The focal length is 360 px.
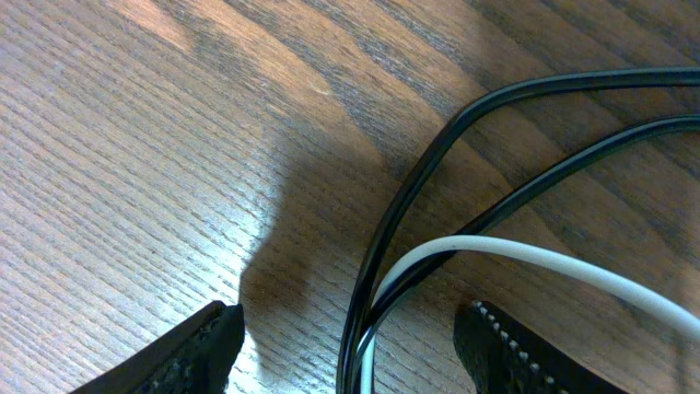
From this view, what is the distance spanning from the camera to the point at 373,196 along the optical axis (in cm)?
9.6

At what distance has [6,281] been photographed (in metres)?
0.11

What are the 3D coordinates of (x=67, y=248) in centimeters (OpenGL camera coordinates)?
(-8.7, -1.6, -10.7)

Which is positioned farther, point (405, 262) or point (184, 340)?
point (405, 262)

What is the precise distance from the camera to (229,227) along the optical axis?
0.330ft

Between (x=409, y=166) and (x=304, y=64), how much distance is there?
0.04m

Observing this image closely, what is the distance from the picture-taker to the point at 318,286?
101 mm

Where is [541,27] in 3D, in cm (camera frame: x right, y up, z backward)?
(4.6, 4.2, -8.6)

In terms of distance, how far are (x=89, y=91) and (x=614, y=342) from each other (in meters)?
0.16

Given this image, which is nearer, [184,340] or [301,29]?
[184,340]

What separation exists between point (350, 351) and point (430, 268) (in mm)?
33

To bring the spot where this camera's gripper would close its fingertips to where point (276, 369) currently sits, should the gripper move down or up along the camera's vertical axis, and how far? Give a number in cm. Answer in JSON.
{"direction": "down", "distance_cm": 1.7}

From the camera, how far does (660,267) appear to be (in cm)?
9.1

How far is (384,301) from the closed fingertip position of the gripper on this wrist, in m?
0.01

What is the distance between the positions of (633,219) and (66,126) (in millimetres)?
157

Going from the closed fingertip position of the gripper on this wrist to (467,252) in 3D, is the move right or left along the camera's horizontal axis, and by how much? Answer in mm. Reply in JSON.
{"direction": "right", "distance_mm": 32}

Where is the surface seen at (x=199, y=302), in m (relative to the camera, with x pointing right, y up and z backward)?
(-0.045, -0.031, -0.105)

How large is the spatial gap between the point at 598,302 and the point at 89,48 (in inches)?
6.12

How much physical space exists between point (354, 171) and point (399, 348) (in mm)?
52

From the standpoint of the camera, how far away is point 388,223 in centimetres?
9.4

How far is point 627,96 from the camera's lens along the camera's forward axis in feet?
0.28

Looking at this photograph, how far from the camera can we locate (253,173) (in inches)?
3.86

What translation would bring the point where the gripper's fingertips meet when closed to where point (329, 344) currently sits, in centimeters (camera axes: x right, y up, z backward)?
(-0.6, -0.9, -0.7)

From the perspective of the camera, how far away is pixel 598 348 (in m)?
0.10
